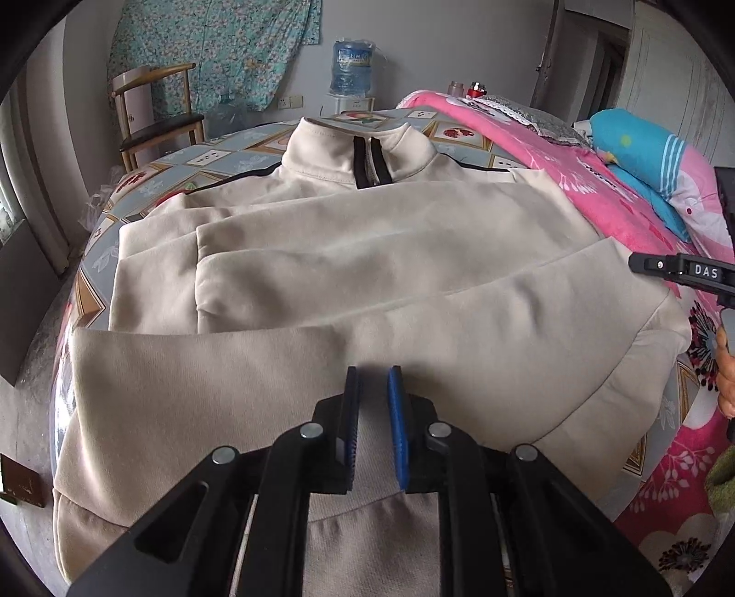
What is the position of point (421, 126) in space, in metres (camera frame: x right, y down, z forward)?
(0.108, -0.371, 0.481)

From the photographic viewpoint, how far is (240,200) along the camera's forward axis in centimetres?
23.1

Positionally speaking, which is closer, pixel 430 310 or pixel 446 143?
pixel 430 310

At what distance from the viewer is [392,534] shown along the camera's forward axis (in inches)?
3.40

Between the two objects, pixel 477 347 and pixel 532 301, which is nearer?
pixel 477 347

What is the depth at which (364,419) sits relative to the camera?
0.367 feet

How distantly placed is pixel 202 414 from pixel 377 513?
8.4 centimetres

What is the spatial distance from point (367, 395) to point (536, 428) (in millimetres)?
92

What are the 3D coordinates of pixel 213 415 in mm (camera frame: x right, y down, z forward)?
(-65, 45, 101)

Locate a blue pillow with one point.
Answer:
(643,152)

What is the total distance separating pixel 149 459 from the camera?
0.271 ft

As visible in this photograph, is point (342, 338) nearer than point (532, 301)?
Yes

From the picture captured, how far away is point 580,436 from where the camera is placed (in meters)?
0.114

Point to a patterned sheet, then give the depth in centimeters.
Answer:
(216,159), 33.5 centimeters

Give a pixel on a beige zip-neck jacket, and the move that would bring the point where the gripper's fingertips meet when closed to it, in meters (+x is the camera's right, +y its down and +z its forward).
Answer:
(368,257), offset (0.001, -0.067, 0.045)

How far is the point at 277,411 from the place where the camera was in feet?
0.353

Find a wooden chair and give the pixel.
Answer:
(156,120)

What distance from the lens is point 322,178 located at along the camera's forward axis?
26.1cm

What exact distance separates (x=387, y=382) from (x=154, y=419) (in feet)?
0.360

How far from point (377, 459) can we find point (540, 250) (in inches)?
8.52

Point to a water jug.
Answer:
(352,69)

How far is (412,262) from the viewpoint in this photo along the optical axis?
0.589 feet
